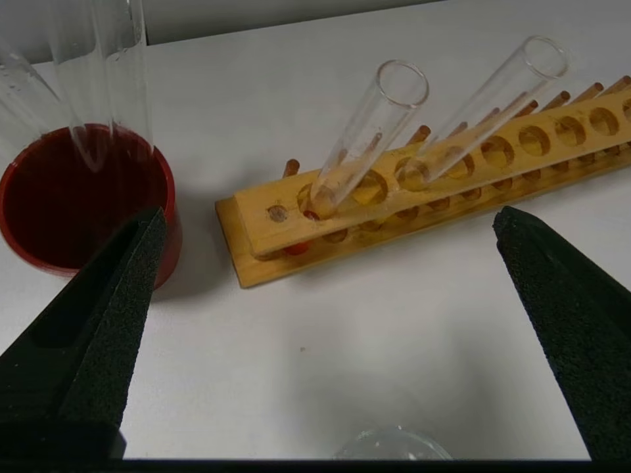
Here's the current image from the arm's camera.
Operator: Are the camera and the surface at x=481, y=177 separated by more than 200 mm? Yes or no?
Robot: yes
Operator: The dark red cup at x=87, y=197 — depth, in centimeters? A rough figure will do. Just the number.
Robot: 24
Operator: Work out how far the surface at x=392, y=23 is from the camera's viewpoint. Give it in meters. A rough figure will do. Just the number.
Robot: 0.40
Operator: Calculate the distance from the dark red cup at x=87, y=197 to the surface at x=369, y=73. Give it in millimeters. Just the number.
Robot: 255
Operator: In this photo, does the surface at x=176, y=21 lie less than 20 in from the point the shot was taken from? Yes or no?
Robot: yes
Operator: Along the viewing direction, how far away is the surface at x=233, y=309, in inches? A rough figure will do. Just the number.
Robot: 11
